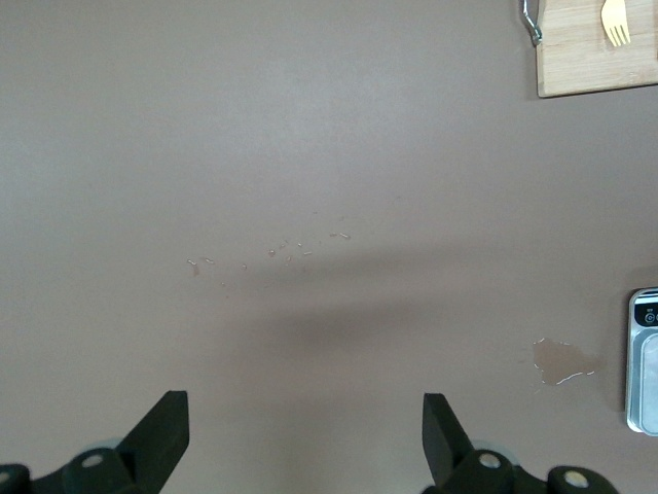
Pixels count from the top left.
The spot at column 306, row 224 is how far from the camera in cm? Reply in plain English. -> It's roughly 51.5 centimeters from the lens.
Find the distance between the wooden cutting board seen at column 591, row 66 and the wet stain seen at column 563, row 359. (in cm) Reply in plain English. -> The distance is about 37.8 centimeters.
Next: depth of the wet stain seen at column 563, row 359 minus depth of the wooden cutting board seen at column 591, row 66. (in cm) Reply in plain English. -> Something like 7.7 centimeters.
What's the range from the camera to the spot at column 470, row 280 in cm? Reply in plain English. -> Its depth is about 52.7 centimeters.
Tell me how far into the scene the spot at column 419, row 315 sits, measured from the camera. (in cm) Reply in plain English. -> 53.7 centimeters from the camera.
